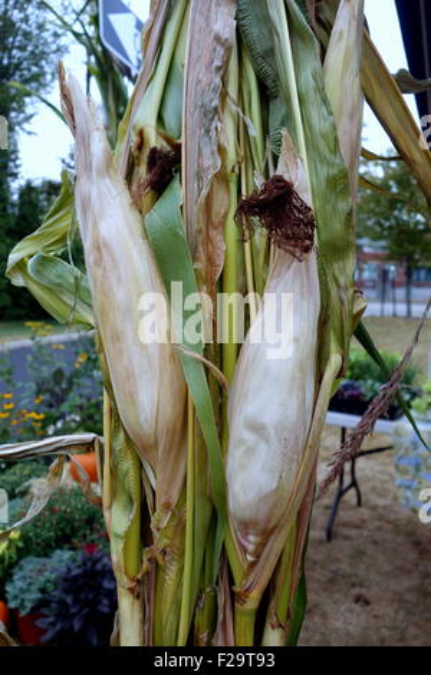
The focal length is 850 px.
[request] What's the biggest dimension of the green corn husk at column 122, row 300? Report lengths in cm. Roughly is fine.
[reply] 28
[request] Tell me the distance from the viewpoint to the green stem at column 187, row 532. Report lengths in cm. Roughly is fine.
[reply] 55
